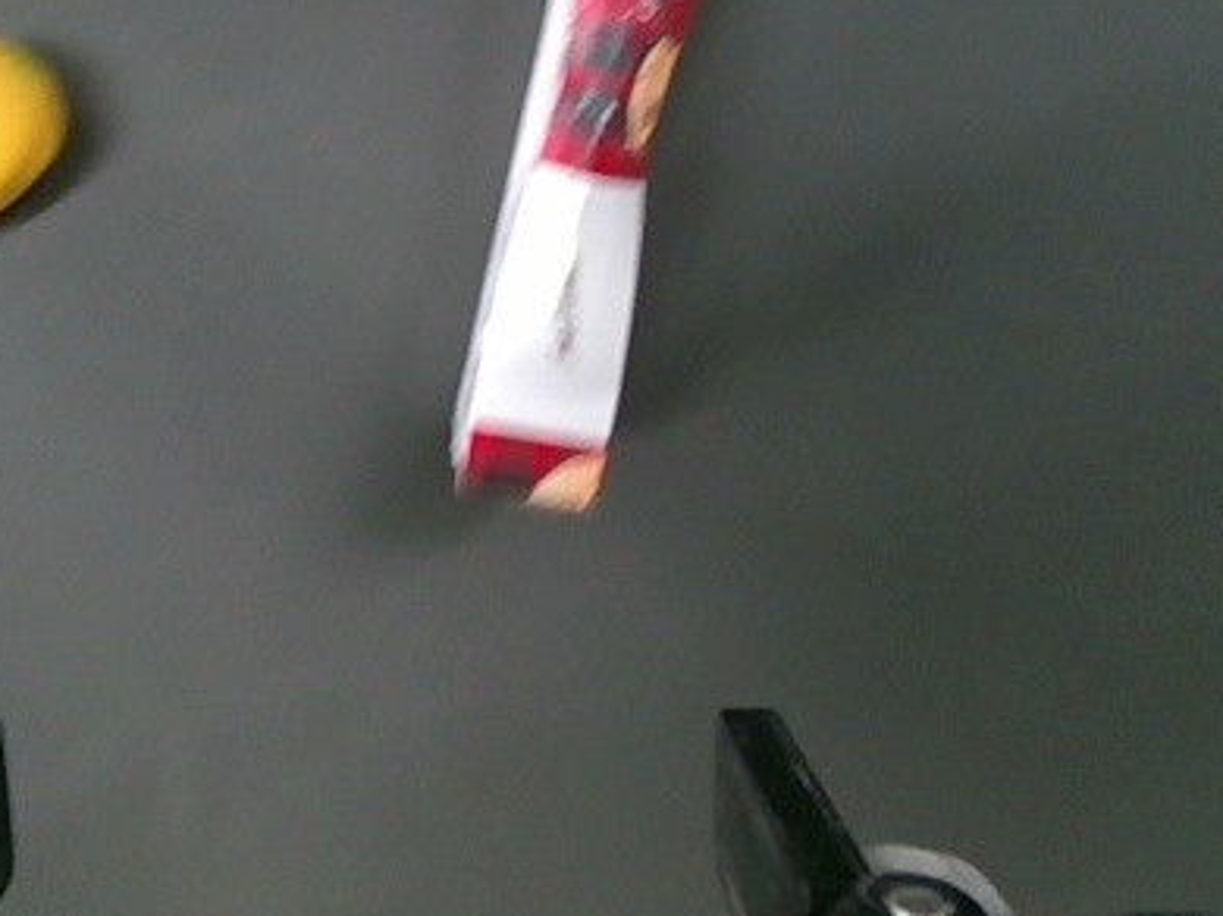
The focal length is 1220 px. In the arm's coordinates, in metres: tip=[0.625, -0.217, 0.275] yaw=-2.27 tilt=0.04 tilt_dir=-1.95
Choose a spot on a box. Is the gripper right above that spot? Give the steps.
Box: at (622, 61)
Spot straight below the gripper: (374, 372)
Gap right in the image ≈ 0.066 m
Gap up in the image ≈ 0.095 m
Image right, in the arm's axes = (cos(yaw), sin(yaw)) = (cos(-2.27), sin(-2.27)) = (-0.644, -0.765)
Image up, in the arm's axes = (-sin(yaw), cos(yaw)) = (0.765, -0.644)
Move = gap right × image right + gap up × image up = 0.066 × (-0.644, -0.765) + 0.095 × (0.765, -0.644) = (0.030, -0.112) m
Target = tip + move = (0.625, -0.217) + (0.030, -0.112) = (0.655, -0.329) m
Length of the move = √(0.030² + (-0.112)²) = 0.116 m
Lined up (within 0.02 m)? 0.116 ≥ 0.02, so no
